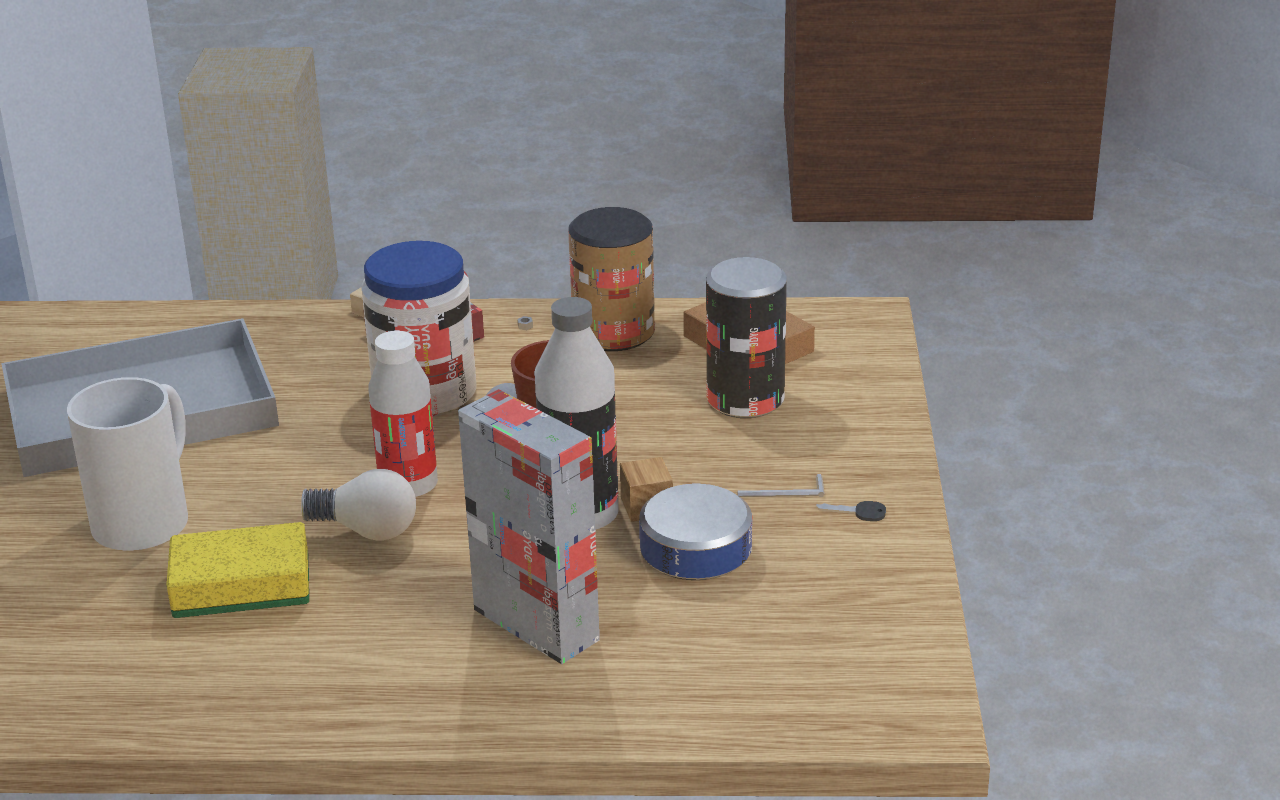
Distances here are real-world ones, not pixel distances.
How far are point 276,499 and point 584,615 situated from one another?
32.0 cm

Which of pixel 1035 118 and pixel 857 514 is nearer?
pixel 857 514

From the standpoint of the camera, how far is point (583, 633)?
1435 mm

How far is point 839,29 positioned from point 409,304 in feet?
7.805

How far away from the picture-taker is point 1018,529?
3174 mm

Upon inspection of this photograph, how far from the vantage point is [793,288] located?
3.860 m

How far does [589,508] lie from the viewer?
1.389 m

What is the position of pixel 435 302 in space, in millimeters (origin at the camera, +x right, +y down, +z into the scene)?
(-167, -80, 1658)

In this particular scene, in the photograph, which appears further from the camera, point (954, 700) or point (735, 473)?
point (735, 473)

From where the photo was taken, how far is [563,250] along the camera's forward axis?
4014 millimetres

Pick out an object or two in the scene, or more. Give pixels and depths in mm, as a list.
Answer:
- jar (425, 310): 1656 mm
- bulb (365, 504): 1531 mm

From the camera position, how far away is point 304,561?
1.493 metres

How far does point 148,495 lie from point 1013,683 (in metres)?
1.627

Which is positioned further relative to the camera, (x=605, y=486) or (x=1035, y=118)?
(x=1035, y=118)

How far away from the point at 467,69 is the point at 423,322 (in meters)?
3.248

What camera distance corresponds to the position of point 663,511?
152.8 centimetres

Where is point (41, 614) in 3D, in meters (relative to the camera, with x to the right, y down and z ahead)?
(-0.440, 0.158, 1.494)

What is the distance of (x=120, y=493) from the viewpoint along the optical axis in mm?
1532
